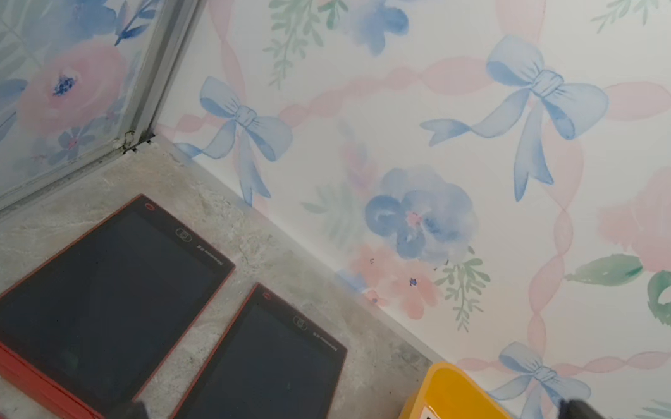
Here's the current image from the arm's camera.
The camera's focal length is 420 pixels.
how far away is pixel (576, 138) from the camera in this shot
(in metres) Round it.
The depth is 0.47 metres.
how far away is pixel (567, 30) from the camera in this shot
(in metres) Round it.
The depth is 0.42 metres.
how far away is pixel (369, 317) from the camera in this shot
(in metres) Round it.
The depth is 0.63 metres.
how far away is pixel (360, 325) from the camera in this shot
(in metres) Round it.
The depth is 0.60 metres.
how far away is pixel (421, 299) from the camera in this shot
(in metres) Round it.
The depth is 0.64 metres.
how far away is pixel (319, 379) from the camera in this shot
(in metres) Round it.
The depth is 0.51 metres.
